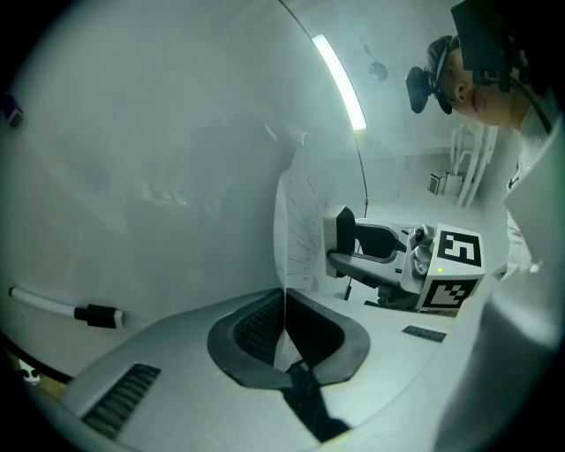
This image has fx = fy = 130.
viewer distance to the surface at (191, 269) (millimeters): 105
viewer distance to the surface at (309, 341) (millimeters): 74
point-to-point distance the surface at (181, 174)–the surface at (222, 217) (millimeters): 54
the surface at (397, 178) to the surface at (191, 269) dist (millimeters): 2558
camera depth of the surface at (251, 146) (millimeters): 137
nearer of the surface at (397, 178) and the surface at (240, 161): surface at (240, 161)
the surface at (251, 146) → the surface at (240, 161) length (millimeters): 26
